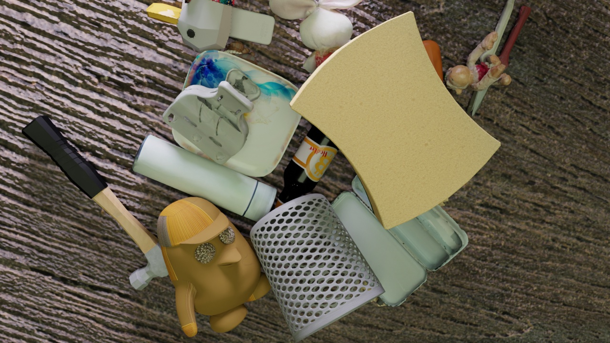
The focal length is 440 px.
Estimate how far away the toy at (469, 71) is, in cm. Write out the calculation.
Opposite edges: (445, 84), (505, 65)
Physical size across the view ≈ 10.4 cm
Size in the image = sqrt((505 - 445)^2 + (84 - 65)^2) = 63 px
Distance = focal length * physical size / size in the image = 440 * 10.4 / 63 = 72.6 cm
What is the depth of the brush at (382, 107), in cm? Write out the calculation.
Opposite edges: (339, 47), (445, 200)
Physical size across the view ≈ 26.1 cm
Size in the image = sqrt((445 - 339)^2 + (200 - 47)^2) = 186 px
Distance = focal length * physical size / size in the image = 440 * 26.1 / 186 = 61.7 cm
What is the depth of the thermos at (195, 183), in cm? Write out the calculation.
Opposite edges: (137, 152), (271, 208)
Physical size across the view ≈ 24.1 cm
Size in the image = sqrt((271 - 137)^2 + (208 - 152)^2) = 145 px
Distance = focal length * physical size / size in the image = 440 * 24.1 / 145 = 73.1 cm
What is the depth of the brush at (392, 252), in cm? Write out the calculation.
Opposite edges: (353, 199), (427, 276)
Physical size across the view ≈ 19.1 cm
Size in the image = sqrt((427 - 353)^2 + (276 - 199)^2) = 107 px
Distance = focal length * physical size / size in the image = 440 * 19.1 / 107 = 78.5 cm
